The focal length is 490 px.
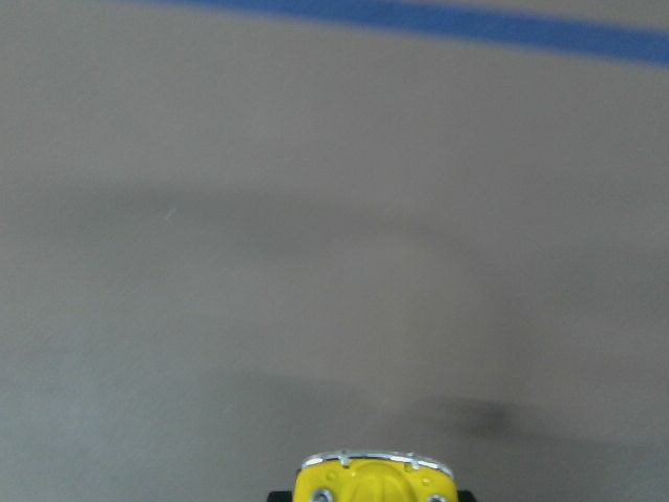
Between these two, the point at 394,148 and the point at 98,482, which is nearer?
the point at 394,148

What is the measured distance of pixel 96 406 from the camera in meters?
0.225

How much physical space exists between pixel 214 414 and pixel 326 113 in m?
0.142

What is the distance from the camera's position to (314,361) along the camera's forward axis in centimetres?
20.5

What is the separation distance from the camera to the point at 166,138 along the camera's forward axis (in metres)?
0.173

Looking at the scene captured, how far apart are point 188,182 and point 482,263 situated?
0.113 metres

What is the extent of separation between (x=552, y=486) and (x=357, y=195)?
163 mm

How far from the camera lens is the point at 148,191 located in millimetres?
181

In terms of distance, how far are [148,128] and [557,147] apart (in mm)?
141

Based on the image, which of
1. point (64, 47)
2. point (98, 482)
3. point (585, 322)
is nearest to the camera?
point (64, 47)

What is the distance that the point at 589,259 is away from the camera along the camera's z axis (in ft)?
0.583

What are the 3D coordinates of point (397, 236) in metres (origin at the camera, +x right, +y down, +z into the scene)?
(0.023, -0.005, 0.180)

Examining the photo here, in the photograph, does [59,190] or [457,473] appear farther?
[457,473]

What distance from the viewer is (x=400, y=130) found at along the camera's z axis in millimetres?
166

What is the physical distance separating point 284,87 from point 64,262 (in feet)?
0.373

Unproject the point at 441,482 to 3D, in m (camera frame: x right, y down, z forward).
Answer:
(0.031, 0.066, 0.139)

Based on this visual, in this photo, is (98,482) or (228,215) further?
(98,482)

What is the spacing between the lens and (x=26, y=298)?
20.4cm

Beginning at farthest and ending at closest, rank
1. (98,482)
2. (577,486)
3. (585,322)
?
(98,482)
(577,486)
(585,322)

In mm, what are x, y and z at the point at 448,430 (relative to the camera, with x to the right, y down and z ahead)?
(50, 78, 213)

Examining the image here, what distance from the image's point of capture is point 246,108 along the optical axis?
0.549ft

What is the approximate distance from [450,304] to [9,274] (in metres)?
0.179

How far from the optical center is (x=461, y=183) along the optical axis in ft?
0.562
